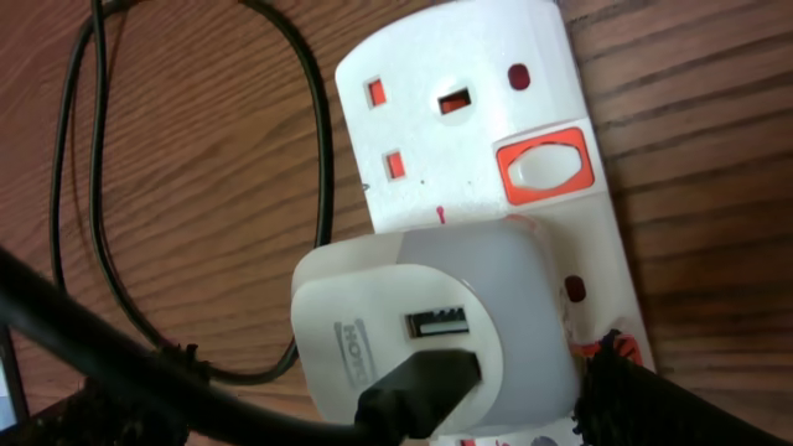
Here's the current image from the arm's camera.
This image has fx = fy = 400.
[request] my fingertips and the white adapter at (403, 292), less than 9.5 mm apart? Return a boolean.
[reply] False
